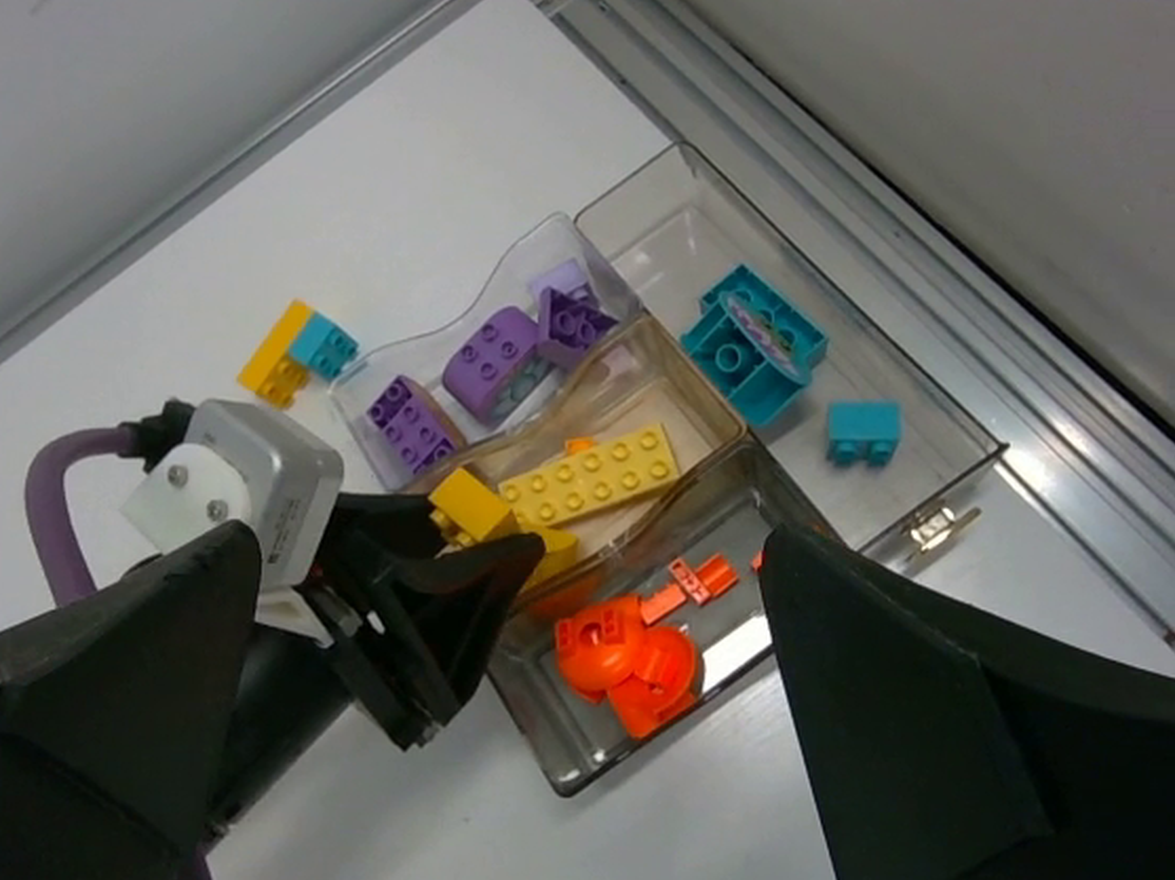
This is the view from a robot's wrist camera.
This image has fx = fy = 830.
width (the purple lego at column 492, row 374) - 5.7 cm
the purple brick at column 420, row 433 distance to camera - 45.1 cm
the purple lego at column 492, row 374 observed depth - 44.3 cm
